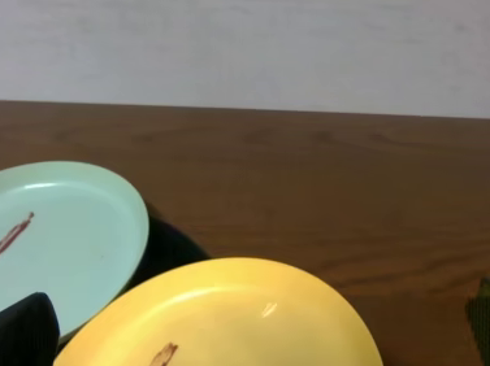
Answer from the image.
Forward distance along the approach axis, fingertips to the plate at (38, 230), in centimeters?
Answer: 21.7
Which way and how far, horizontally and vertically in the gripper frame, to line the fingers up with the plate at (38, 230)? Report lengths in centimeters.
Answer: left 17.7; down 12.0
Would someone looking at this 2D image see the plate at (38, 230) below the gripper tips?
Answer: no
